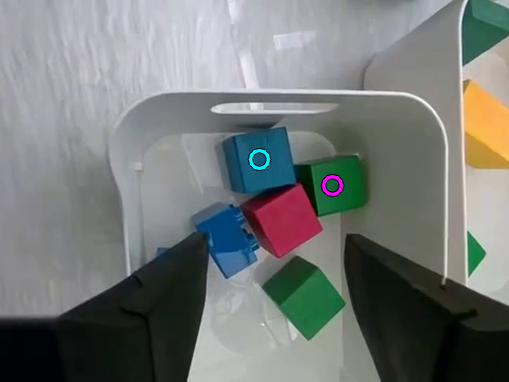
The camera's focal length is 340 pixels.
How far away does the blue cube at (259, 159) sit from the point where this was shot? 7.1 inches.
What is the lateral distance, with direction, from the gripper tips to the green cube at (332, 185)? Right: 1.5 inches.
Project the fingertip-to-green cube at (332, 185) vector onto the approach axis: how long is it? 3.3 inches.
